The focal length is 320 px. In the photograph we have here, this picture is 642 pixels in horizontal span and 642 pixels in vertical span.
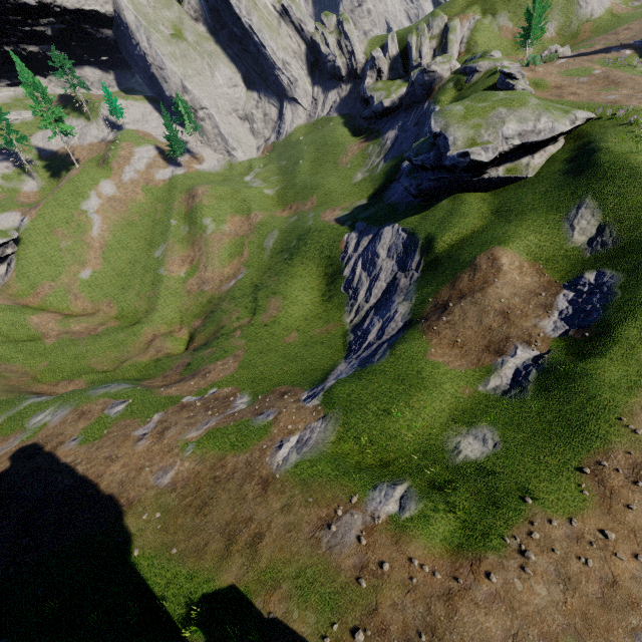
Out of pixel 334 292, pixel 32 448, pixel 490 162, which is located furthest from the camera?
pixel 334 292

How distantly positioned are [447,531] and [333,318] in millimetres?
24381

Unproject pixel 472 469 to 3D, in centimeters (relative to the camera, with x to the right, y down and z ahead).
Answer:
(740, 725, 1563)

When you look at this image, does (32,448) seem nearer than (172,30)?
Yes

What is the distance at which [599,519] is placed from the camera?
1256cm

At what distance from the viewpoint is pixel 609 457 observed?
538 inches

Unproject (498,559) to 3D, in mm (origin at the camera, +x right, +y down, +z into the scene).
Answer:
(6748, 9080, 12234)

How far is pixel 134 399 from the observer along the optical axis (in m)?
27.6

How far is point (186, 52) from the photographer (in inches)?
2581

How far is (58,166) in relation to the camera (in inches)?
2500

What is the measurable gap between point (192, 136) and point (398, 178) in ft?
164

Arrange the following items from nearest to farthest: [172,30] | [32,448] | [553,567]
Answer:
[553,567] → [32,448] → [172,30]

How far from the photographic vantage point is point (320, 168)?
57875 millimetres

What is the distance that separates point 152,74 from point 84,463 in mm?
76293

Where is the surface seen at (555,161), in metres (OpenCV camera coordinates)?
(20.21, -13.81, 27.70)

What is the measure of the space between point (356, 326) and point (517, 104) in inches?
956

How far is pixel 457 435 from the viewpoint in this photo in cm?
1736

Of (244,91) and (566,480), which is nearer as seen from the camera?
(566,480)

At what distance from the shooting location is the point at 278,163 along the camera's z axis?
6575cm

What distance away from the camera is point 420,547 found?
1321 cm

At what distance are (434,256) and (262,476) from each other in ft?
76.0

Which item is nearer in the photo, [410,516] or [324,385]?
[410,516]

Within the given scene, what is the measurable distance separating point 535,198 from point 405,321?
47.4 ft
